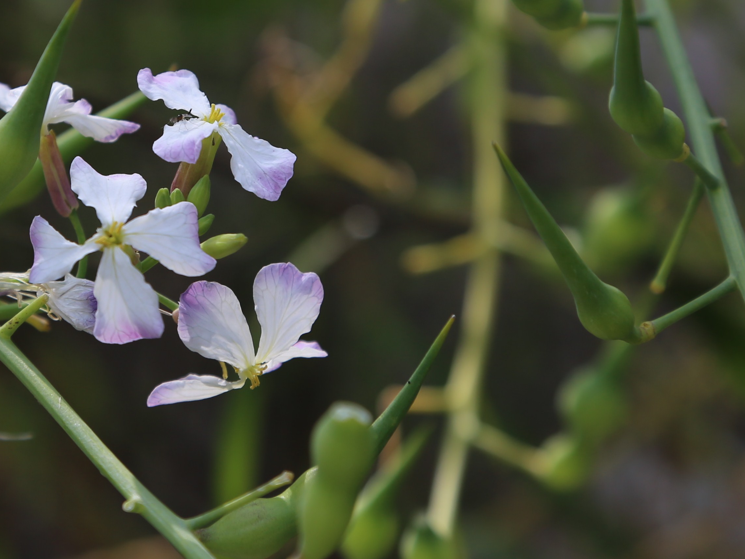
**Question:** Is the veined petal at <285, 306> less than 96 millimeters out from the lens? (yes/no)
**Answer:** No

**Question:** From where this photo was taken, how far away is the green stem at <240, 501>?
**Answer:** 146 millimeters

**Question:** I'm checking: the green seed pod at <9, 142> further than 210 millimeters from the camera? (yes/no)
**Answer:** No

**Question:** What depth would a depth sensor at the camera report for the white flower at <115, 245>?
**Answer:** 139 millimeters

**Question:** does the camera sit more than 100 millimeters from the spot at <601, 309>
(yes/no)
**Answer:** Yes

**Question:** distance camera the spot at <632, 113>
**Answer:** 149 millimeters

